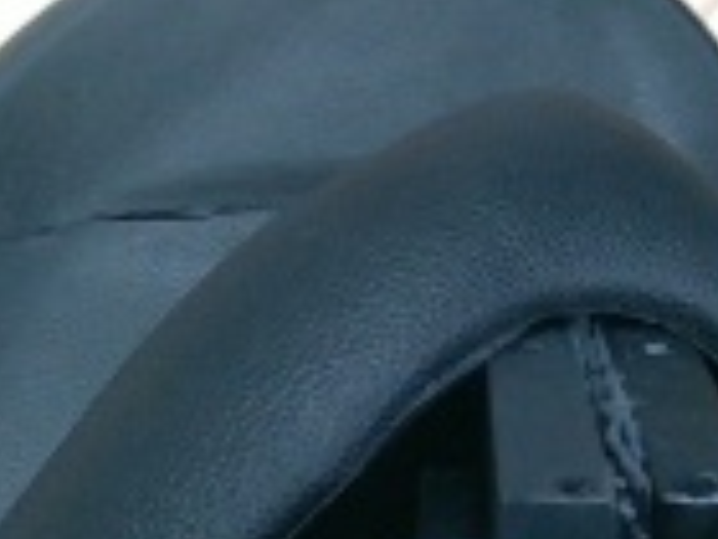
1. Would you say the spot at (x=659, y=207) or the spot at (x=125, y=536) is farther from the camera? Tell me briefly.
The spot at (x=659, y=207) is further away.
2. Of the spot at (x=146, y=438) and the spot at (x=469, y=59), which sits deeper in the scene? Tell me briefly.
I'd go with the spot at (x=469, y=59).
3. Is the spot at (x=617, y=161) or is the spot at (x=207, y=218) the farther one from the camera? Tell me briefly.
The spot at (x=207, y=218) sits farther back.
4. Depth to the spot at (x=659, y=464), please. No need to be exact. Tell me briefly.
Its depth is about 8 centimeters.
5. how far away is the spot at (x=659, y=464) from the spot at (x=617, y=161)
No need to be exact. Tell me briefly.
~4 centimeters
